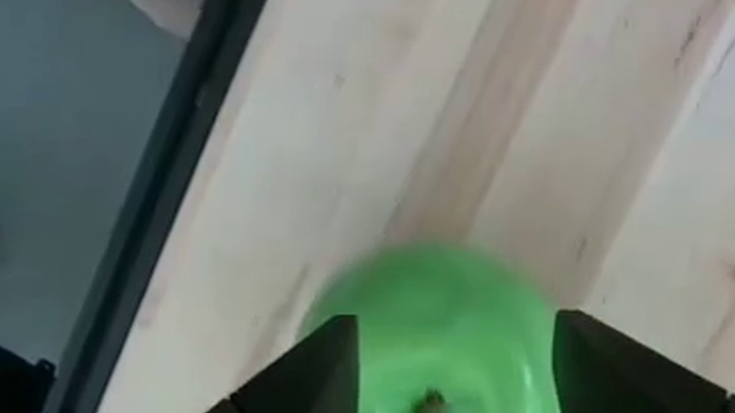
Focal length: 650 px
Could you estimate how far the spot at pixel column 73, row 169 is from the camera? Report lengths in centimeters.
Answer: Looks like 119.2 cm.
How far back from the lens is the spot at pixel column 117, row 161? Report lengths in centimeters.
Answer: The camera is 117.0 cm from the spot at pixel column 117, row 161.
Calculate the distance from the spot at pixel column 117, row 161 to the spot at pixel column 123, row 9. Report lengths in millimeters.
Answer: Somewhere around 259 mm.
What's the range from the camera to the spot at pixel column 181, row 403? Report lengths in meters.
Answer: 0.246 m, roughly.
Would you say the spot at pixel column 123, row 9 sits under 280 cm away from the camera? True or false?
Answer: true
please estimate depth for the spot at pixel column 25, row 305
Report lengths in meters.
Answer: About 1.222 m from the camera.
